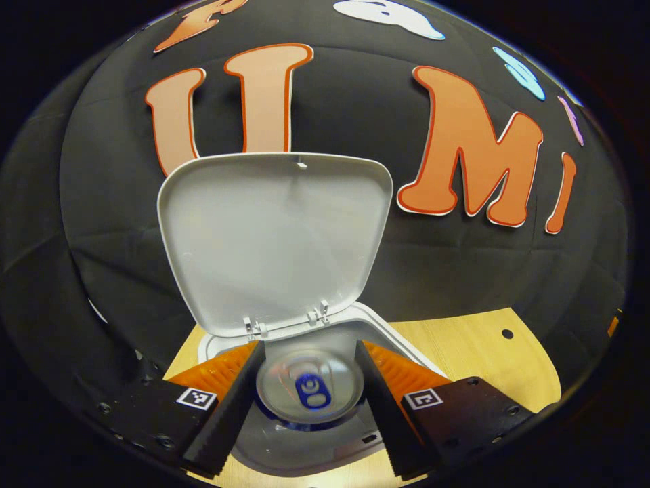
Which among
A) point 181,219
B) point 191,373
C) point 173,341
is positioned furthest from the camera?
point 173,341

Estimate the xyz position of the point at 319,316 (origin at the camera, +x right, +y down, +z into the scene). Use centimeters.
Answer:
(-0.6, 10.4, 26.0)

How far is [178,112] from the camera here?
0.800ft

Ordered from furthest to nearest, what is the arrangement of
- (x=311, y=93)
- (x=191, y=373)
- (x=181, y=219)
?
(x=311, y=93)
(x=181, y=219)
(x=191, y=373)

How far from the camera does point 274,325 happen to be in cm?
23.7

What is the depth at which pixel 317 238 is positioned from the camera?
21.2 centimetres

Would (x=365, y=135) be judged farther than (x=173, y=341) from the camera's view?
No

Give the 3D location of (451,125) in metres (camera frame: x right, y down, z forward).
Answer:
(0.209, -0.220, 0.259)

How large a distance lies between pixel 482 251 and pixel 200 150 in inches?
24.80

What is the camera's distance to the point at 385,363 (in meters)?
0.095

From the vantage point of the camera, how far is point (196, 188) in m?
0.127

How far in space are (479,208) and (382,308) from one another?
0.365m

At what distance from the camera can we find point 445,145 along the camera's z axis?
0.280 metres

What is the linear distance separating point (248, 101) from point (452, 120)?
1.052ft

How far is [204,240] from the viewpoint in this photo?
15.1 centimetres

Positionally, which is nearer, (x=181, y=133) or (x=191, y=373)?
(x=191, y=373)

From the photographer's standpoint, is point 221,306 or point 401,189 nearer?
point 221,306

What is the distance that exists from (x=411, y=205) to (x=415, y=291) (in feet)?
0.890

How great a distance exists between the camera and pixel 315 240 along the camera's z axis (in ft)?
0.697

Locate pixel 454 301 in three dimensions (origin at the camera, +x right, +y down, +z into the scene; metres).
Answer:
(0.387, 0.189, 0.540)

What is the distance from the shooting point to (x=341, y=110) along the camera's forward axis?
0.259 meters

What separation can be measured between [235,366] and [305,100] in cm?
34.7

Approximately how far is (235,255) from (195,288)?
53 millimetres
